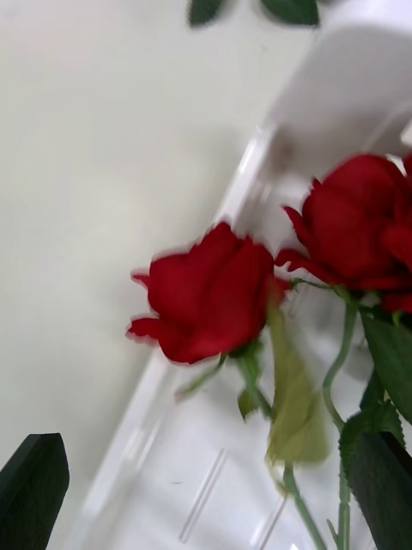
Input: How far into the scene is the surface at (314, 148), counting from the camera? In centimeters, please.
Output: 22 cm
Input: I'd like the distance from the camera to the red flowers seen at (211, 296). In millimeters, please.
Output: 171 mm
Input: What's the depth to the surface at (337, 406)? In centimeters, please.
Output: 23 cm
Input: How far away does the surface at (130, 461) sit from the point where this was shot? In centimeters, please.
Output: 24 cm
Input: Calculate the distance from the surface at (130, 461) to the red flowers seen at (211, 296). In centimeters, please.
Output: 15 cm
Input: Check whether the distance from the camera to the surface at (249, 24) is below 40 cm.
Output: Yes
